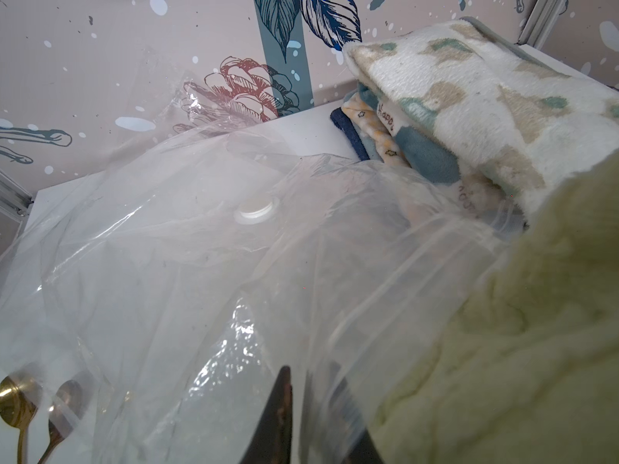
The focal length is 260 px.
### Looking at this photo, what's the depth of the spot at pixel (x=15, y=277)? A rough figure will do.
~39 centimetres

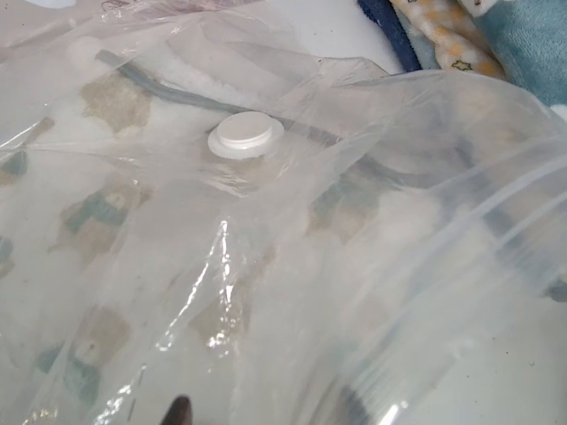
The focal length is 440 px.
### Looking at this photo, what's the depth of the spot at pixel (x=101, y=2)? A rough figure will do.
~54 centimetres

